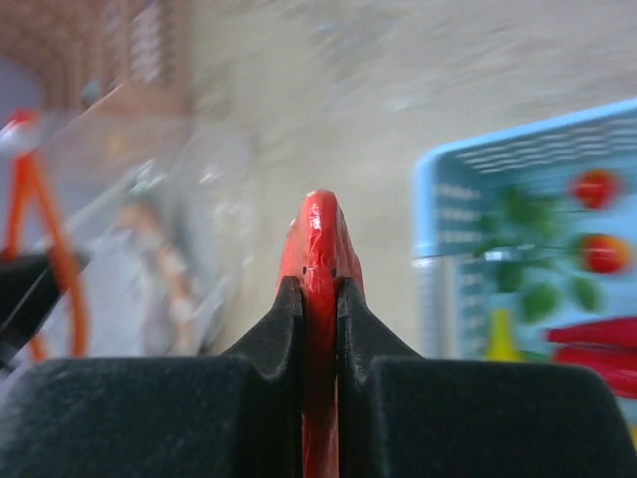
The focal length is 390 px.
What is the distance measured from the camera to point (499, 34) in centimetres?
28.6

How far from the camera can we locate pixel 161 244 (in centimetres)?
46.9

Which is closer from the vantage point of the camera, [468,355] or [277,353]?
[277,353]

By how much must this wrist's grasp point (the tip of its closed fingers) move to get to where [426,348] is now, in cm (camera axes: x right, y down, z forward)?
(6.2, 4.6, 8.4)

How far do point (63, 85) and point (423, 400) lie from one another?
80.1cm

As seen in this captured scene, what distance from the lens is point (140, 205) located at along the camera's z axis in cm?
48.1

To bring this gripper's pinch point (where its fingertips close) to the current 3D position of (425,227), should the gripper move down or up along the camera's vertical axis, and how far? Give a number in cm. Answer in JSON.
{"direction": "up", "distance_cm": 2.6}

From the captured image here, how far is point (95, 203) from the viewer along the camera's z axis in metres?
0.480

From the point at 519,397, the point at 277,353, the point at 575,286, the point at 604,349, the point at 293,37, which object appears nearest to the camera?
the point at 519,397

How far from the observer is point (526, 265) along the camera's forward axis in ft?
0.886

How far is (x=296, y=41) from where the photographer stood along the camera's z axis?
417 millimetres

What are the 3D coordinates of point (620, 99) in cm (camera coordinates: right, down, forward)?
(18.4, -9.0, 24.0)

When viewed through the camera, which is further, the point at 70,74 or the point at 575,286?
the point at 70,74

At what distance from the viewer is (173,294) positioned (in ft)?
1.525

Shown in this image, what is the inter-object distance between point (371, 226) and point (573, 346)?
0.179 m

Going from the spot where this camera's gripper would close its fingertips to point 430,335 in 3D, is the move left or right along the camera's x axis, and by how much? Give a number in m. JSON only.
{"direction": "right", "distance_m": 0.064}

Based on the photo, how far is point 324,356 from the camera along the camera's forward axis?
0.098 m

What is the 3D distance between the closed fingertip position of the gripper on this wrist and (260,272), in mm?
312

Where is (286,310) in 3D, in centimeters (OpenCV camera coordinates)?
(-1.0, 1.8, 10.5)

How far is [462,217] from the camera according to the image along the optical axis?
259 mm

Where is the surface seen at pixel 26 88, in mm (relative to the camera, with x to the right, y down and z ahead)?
(-527, -275, 680)

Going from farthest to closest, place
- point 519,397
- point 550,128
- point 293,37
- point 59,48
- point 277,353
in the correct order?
point 59,48, point 293,37, point 550,128, point 277,353, point 519,397

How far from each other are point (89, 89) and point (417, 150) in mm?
539

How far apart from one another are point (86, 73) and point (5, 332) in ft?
1.619

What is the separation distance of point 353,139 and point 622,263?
232 mm

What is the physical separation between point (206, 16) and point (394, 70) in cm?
32.7

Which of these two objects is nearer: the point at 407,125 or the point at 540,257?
the point at 540,257
